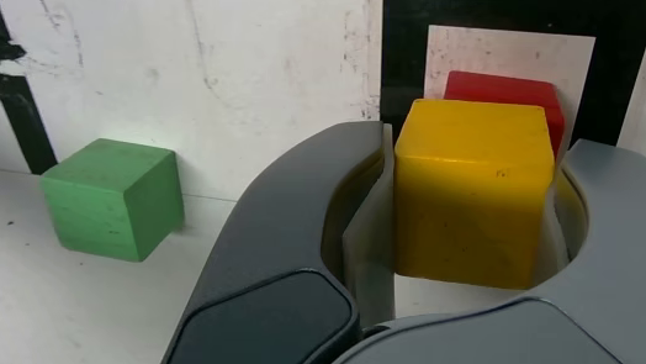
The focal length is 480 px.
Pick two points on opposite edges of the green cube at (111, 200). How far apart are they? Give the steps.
True span ≈ 5.3 cm
Opposite edges: (103, 254), (121, 142)
Span in the image = sqrt((121 - 103)^2 + (254 - 142)^2) = 113 px
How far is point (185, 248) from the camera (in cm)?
26.4
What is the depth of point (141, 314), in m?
0.301
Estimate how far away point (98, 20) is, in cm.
20.2
